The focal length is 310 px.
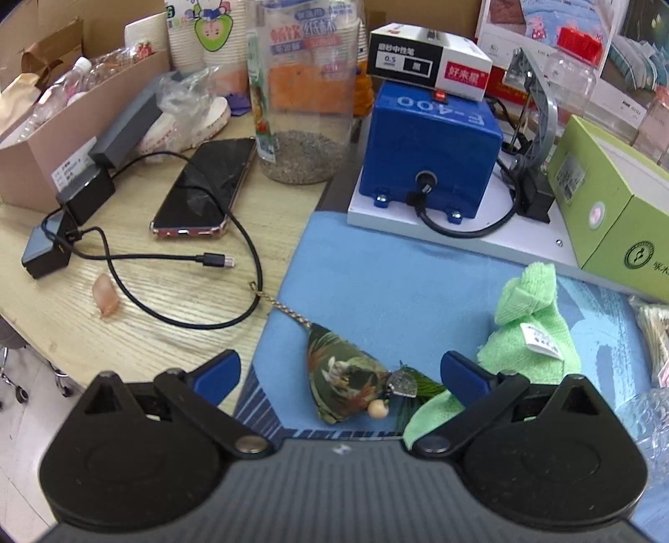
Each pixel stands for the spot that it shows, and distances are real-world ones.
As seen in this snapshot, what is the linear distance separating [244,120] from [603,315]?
47.5 cm

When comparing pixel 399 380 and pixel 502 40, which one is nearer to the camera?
pixel 399 380

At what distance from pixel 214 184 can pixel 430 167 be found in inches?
7.72

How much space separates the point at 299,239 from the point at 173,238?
0.113 m

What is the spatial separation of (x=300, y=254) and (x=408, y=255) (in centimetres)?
8.1

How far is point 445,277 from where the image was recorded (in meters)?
0.221

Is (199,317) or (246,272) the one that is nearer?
(199,317)

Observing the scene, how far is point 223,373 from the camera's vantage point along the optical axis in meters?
0.113

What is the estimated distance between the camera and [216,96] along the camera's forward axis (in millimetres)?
358

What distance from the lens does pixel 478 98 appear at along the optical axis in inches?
8.17

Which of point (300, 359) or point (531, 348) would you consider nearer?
point (531, 348)

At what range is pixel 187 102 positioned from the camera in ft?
0.872

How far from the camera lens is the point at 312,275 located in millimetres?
216

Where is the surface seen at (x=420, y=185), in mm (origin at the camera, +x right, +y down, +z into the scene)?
(56, -68, 215)

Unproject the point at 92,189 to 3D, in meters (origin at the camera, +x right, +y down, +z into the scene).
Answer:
(-0.275, -0.097, 0.247)

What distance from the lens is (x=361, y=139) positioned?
0.345m

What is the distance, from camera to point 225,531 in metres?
0.034

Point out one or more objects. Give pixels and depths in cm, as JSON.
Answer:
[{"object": "patterned pouch", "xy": [341, 378], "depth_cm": 13.4}, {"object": "green towel", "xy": [531, 330], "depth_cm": 13.4}]
